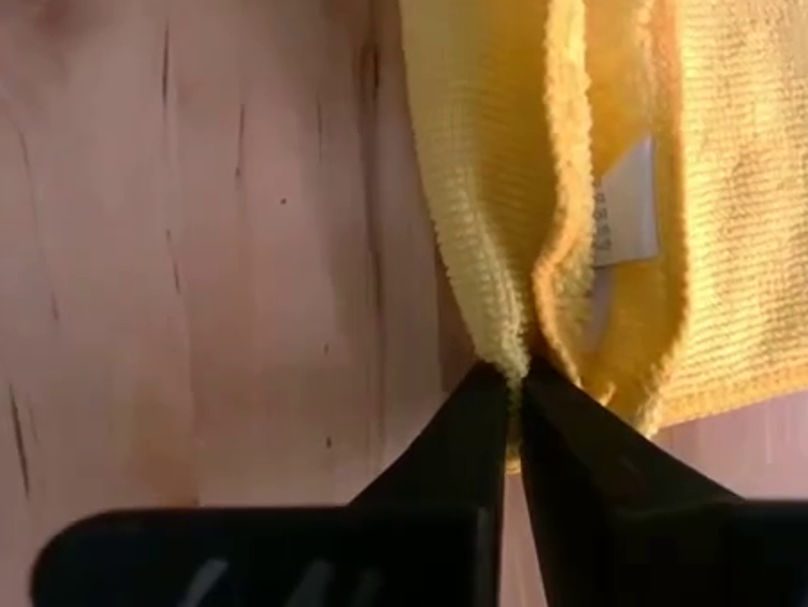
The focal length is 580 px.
**Question:** For grasp planning: is the width of the white label near [625, 241] less than 1 inch?
**Answer:** yes

**Question:** Should the white label near [625, 241] be moved right or left so that it lands in the horizontal middle of the photo?
**Answer:** left

